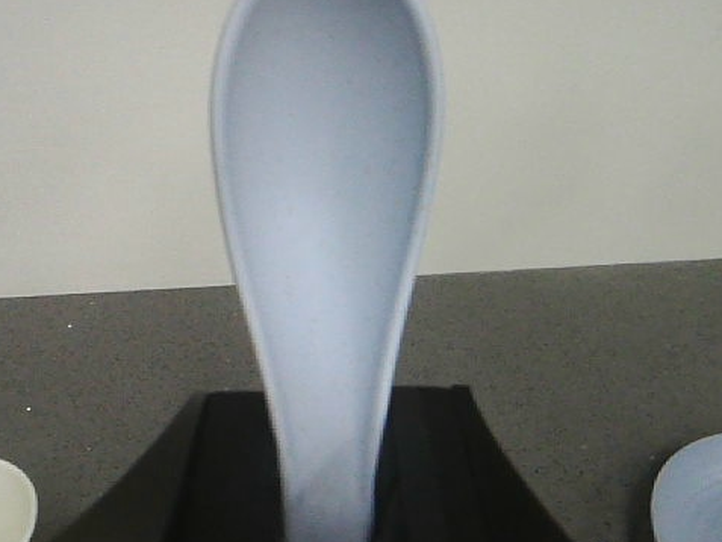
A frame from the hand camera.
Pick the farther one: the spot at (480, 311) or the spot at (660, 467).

the spot at (480, 311)

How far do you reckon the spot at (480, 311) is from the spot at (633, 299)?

15.9 cm

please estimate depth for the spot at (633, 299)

75.3 cm

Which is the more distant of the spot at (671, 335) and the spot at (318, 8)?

the spot at (671, 335)

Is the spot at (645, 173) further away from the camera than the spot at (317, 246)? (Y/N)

Y

